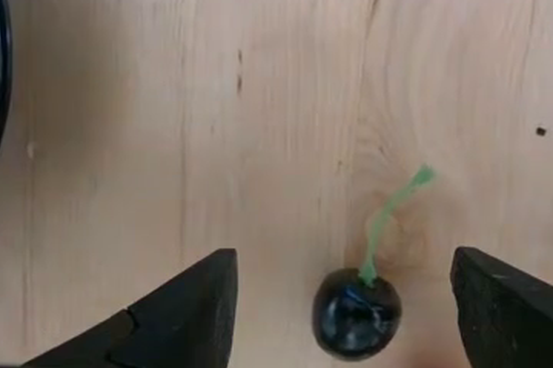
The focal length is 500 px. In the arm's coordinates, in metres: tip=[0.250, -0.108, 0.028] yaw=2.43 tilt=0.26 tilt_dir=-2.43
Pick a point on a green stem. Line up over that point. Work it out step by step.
Green stem: pixel (375, 238)
Going straight down, the gripper lands at: (317, 239)
Offset right in the image ≈ 0.018 m
Offset up in the image ≈ -0.001 m
Image right, in the arm's axes = (cos(yaw), sin(yaw)) = (cos(2.43), sin(2.43)) = (-0.757, 0.653)
Image up, in the arm's axes = (-sin(yaw), cos(yaw)) = (-0.653, -0.757)
Move = offset right * image right + offset up * image up = 0.018 * (-0.757, 0.653) + (-0.001) * (-0.653, -0.757) = (-0.013, 0.013) m
Target = tip + move = (0.250, -0.108) + (-0.013, 0.013) = (0.237, -0.095) m
Length of the move = sqrt((-0.013)^2 + 0.013^2) = 0.018 m
Lined up before moving (within 0.02 m)? 0.018 < 0.02, so yes
